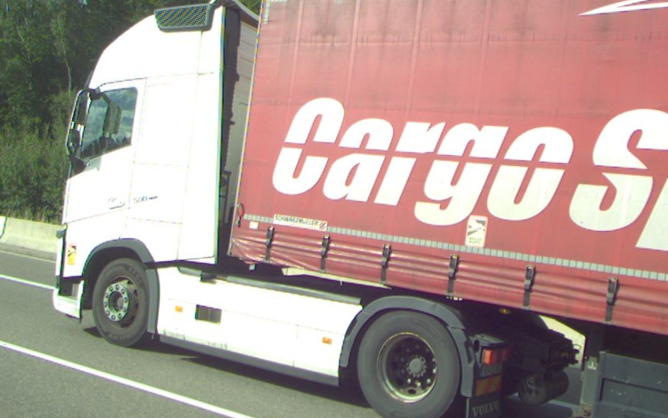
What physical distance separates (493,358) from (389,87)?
8.18ft

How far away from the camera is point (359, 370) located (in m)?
6.62

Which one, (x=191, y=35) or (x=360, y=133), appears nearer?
(x=360, y=133)

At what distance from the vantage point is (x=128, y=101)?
8.08 m

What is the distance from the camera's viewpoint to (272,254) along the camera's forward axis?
730 cm

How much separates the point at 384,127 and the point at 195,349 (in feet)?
10.0

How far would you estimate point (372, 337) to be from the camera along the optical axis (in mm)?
6600

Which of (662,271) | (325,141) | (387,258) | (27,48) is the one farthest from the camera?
(27,48)

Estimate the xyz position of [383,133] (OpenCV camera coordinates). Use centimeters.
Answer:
(46, -65, 671)

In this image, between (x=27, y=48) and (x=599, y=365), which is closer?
(x=599, y=365)

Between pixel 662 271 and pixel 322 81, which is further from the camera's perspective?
pixel 322 81

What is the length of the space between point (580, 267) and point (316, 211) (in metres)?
2.49

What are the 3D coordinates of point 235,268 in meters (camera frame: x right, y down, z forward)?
(-1.01, 0.60, 7.57)

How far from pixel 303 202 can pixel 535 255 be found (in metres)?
2.27

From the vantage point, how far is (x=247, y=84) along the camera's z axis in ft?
25.4

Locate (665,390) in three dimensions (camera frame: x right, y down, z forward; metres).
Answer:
(2.58, 1.35, 5.64)

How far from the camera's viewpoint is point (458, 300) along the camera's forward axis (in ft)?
22.6

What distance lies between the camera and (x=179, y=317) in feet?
25.6

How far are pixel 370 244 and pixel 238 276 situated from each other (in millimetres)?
1671

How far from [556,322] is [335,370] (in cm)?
235

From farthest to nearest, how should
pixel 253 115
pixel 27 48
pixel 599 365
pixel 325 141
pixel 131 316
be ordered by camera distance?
pixel 27 48 > pixel 131 316 > pixel 253 115 > pixel 325 141 > pixel 599 365

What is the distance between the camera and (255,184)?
7.53 m

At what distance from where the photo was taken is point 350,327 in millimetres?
6715
